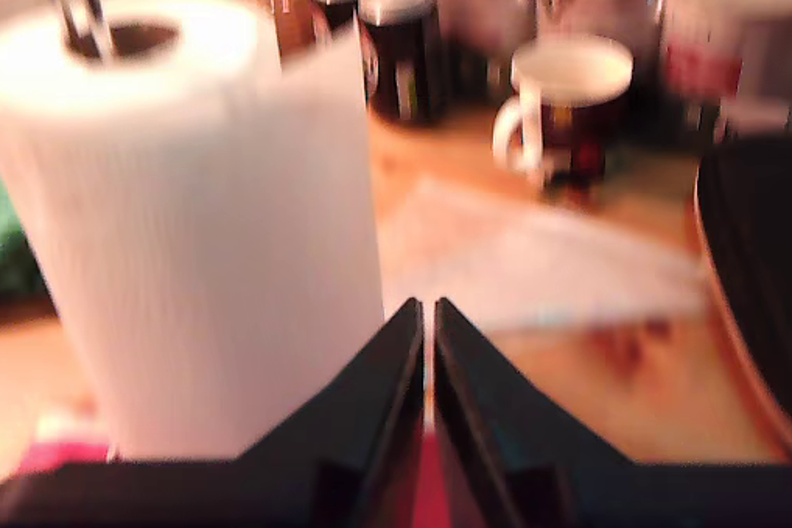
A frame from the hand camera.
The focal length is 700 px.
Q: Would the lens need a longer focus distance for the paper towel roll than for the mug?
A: no
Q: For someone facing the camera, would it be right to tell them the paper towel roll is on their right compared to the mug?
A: yes
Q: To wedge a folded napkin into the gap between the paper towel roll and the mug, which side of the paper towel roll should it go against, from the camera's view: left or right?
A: right
